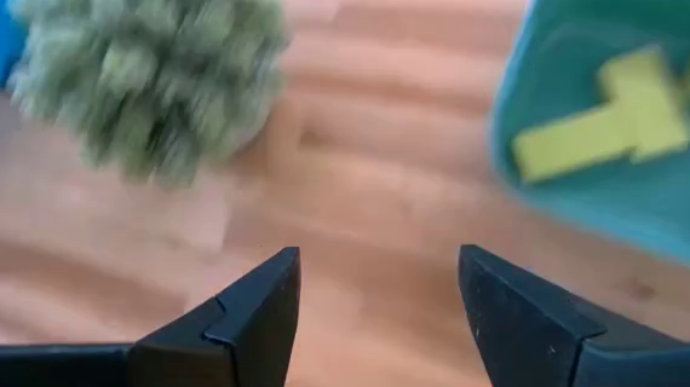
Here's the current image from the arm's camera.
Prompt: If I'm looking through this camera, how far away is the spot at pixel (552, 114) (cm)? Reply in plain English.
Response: The spot at pixel (552, 114) lies at roughly 25.4cm from the camera.

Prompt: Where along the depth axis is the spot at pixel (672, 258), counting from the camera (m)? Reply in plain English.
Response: From where the picture was taken, the spot at pixel (672, 258) is about 0.234m away.

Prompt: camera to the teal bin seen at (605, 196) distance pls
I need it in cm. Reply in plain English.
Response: The camera is separated from the teal bin seen at (605, 196) by 24.4cm.

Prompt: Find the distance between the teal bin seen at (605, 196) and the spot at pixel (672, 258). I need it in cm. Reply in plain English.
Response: Between the teal bin seen at (605, 196) and the spot at pixel (672, 258), the distance is 5.2cm.

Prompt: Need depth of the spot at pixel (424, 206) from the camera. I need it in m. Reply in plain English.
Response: From the lens, the spot at pixel (424, 206) is about 0.273m away.

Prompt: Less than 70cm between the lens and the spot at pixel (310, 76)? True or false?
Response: True.

